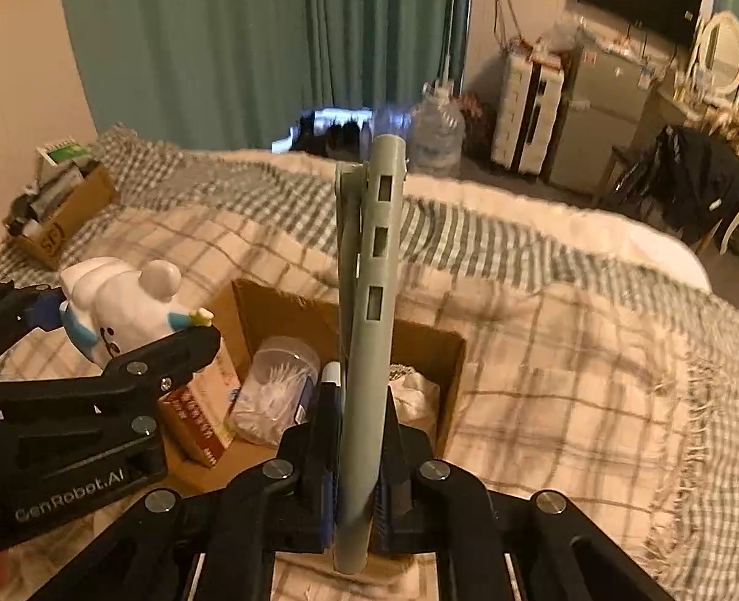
| the checked blanket @ 570,377 depth from viewpoint | 33.8 centimetres |
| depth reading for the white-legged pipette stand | Not found |
| farther of the surface at 284,545 and the surface at 317,40 | The surface at 317,40 |
| nearest pick (the box @ 428,351, the surface at 236,247) | The box @ 428,351 |
| the surface at 253,12 to the surface at 284,378 straight line | 174.4 centimetres |
| flat grey-green folding stand pixel | 370,315 |
| depth of the red-and-white carton | 26.8 centimetres |
